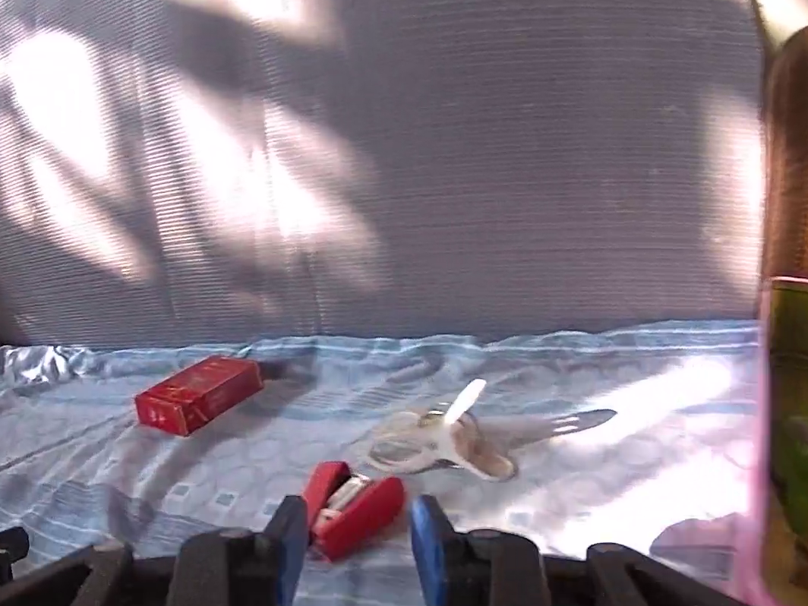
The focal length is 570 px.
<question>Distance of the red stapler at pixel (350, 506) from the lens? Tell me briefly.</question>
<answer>Roughly 274 millimeters from the viewpoint.</answer>
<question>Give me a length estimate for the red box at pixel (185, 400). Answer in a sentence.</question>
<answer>It comes to about 98 millimeters.</answer>
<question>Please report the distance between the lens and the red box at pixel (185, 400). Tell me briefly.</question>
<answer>Approximately 396 millimeters.</answer>
